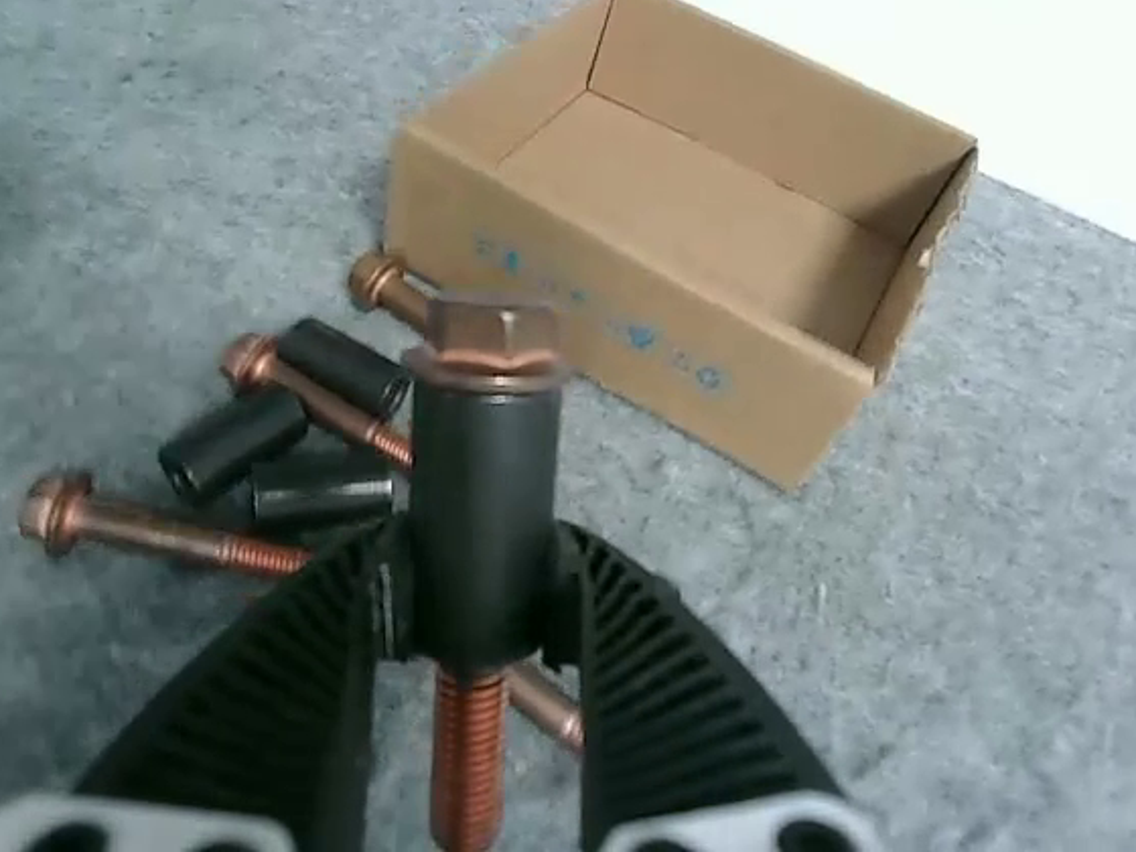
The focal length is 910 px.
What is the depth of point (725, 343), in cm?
24.4
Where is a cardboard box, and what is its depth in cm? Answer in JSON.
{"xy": [733, 214], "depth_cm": 35.1}
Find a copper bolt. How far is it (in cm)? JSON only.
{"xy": [376, 282], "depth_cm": 27.8}
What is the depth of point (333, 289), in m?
0.287
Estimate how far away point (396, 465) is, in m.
0.244
